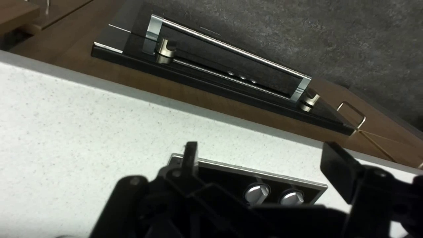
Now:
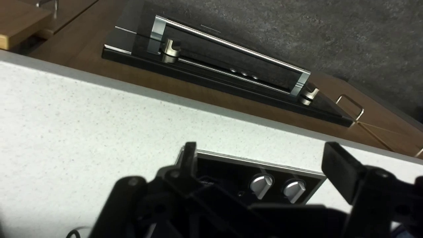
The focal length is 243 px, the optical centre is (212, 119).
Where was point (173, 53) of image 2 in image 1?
[168, 54]
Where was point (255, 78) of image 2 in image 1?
[253, 82]
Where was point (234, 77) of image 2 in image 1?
[231, 81]
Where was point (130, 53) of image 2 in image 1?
[121, 51]
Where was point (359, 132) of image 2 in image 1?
[360, 141]
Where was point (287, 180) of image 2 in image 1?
[284, 190]
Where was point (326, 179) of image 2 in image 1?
[325, 189]
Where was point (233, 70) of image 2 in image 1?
[231, 74]
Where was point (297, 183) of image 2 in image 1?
[295, 194]
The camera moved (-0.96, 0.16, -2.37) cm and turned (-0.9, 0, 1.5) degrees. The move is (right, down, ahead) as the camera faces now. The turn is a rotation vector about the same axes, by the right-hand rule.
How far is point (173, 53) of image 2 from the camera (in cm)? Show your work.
Match in image 1: (168, 54)
Lens distortion: small
With the camera's turn undone = (168, 54) rotated by (0.9, 0, -1.5) degrees = (166, 51)
Parallax in x = 166 - 173 = -7 px, too small to triangulate
Estimated depth ≈ 47.6 cm
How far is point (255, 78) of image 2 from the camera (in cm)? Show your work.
Match in image 1: (253, 82)
Lens distortion: small
With the camera's turn undone = (253, 82) rotated by (0.9, 0, -1.5) degrees = (252, 77)
Parallax in x = 252 - 255 = -3 px, too small to triangulate
Estimated depth ≈ 57.0 cm
